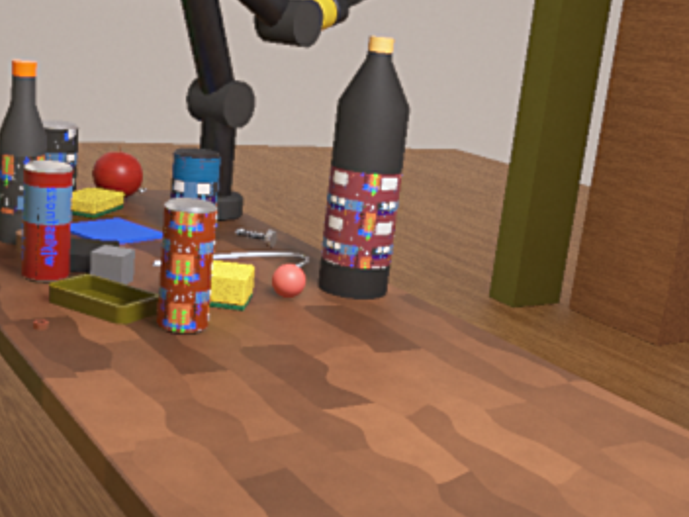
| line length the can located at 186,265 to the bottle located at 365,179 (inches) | 11 |
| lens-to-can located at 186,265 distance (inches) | 39 |
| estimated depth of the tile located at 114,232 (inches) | 54 |
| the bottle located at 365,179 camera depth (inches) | 46 |
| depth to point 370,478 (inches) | 29 |
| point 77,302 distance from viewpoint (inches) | 41 |
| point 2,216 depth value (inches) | 50 |
